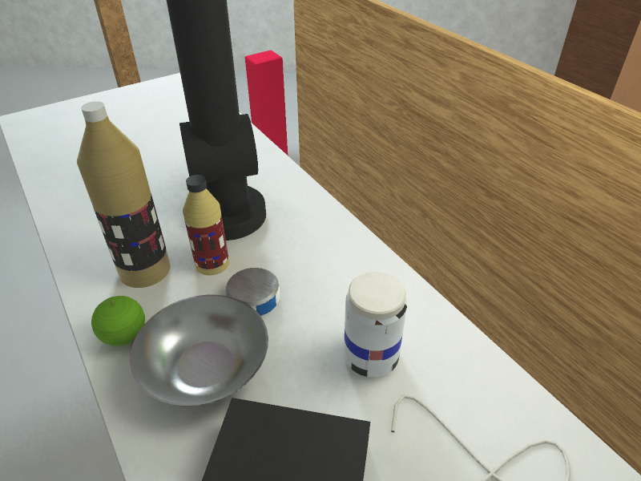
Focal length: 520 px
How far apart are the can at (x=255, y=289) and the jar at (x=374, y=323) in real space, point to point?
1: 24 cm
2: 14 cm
1: 24 cm
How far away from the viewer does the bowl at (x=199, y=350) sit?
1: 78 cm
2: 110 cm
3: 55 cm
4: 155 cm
1: 78 cm
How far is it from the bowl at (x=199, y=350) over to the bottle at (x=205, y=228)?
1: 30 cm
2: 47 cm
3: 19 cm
3: 19 cm
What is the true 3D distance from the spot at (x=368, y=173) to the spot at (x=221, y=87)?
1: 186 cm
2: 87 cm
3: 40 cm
2: 87 cm
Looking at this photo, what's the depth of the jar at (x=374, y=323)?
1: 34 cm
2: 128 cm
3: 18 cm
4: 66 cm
4: 66 cm
